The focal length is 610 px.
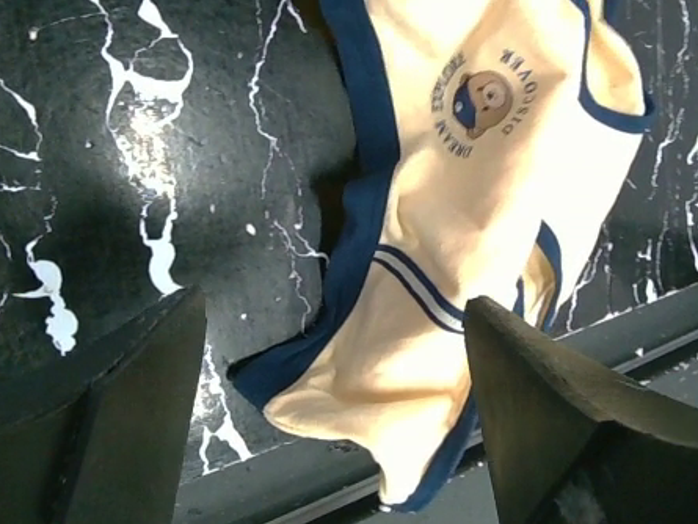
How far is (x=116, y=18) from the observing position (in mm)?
173

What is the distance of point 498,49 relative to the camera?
0.198 metres

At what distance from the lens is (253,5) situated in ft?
0.629

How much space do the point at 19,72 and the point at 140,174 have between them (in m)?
0.043

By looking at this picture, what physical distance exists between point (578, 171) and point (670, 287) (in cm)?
11.0

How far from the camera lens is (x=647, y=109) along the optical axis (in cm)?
28.4

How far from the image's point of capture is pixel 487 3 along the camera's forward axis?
19.3 centimetres

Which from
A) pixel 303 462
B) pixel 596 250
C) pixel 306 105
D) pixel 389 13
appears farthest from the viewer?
pixel 596 250

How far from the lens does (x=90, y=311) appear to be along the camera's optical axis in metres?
0.185

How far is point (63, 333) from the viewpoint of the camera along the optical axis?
0.599ft

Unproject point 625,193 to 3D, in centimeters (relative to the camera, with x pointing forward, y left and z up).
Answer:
(29.7, -13.5, 3.3)

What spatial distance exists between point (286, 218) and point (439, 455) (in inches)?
3.84

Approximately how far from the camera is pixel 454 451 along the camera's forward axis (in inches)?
8.49

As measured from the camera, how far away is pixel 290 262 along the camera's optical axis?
0.707 feet

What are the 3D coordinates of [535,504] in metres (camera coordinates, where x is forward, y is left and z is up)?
(0.098, -0.029, -0.038)

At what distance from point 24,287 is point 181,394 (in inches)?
3.11

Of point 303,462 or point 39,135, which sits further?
point 303,462

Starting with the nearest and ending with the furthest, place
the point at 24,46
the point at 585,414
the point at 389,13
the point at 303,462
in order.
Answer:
1. the point at 585,414
2. the point at 24,46
3. the point at 389,13
4. the point at 303,462

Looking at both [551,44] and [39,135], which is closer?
[39,135]

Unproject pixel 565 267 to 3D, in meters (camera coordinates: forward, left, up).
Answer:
(0.272, -0.096, -0.002)

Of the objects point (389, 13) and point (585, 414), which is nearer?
point (585, 414)

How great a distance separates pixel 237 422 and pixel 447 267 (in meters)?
0.092
